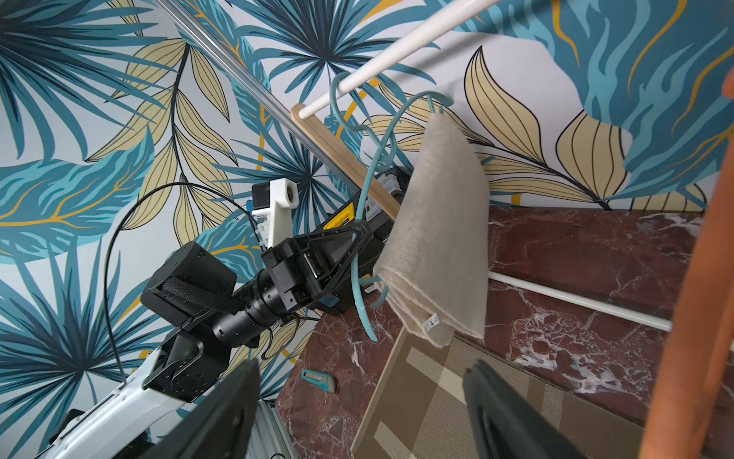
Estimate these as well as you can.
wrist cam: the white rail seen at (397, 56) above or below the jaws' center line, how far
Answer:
Go 4.3 inches up.
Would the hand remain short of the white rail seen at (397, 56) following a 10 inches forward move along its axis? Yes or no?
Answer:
No.
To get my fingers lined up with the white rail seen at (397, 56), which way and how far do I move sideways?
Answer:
Approximately 1.1 inches right.
